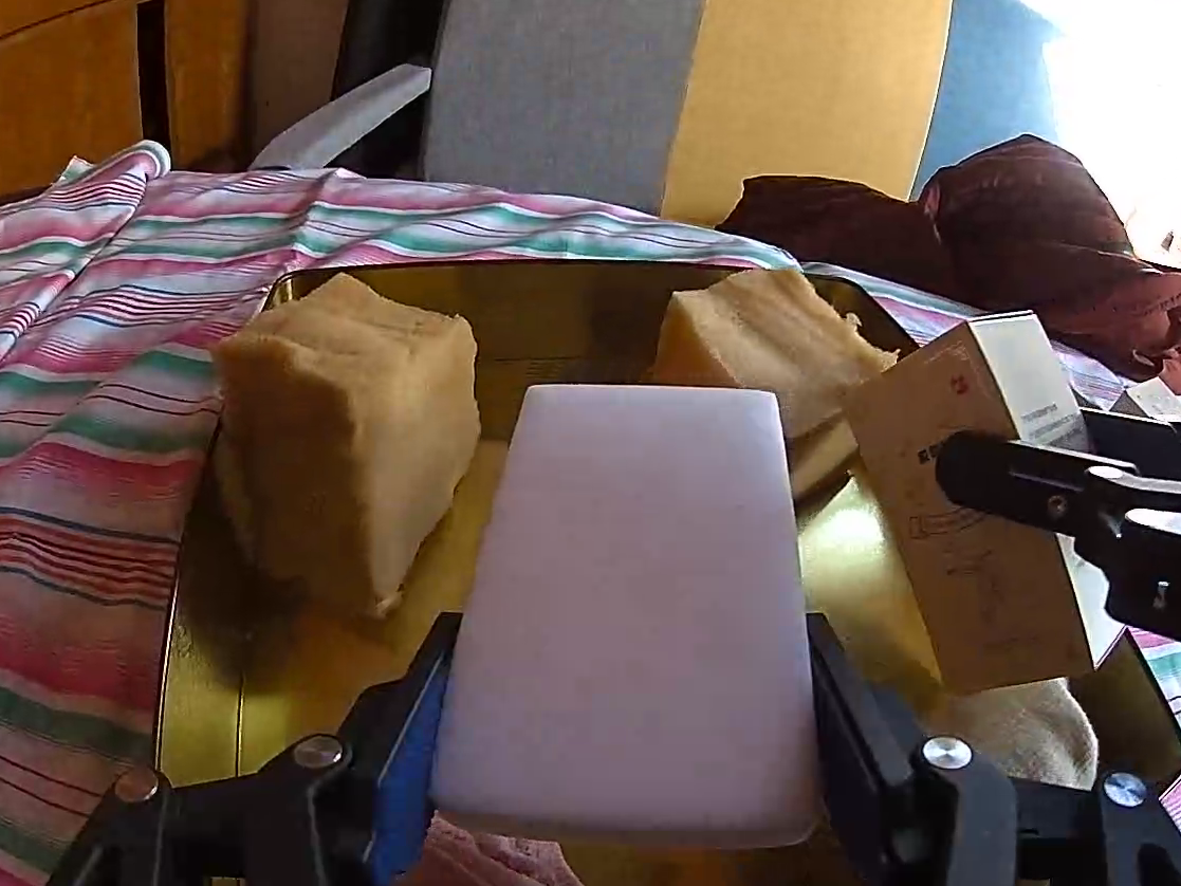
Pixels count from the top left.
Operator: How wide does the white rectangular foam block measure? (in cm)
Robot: 5.7
